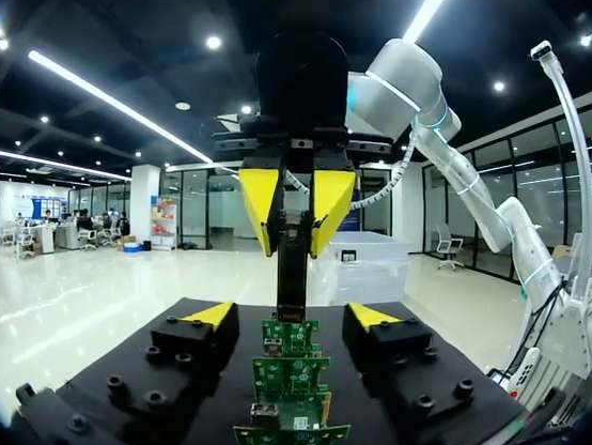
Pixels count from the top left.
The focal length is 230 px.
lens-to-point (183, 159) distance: 5.45 metres
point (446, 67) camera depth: 1.73 metres
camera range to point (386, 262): 2.28 metres
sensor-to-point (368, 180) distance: 5.41 metres
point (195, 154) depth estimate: 4.91 metres
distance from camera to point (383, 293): 2.26 metres
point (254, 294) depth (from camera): 2.71 metres
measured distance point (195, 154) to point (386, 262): 4.80 metres
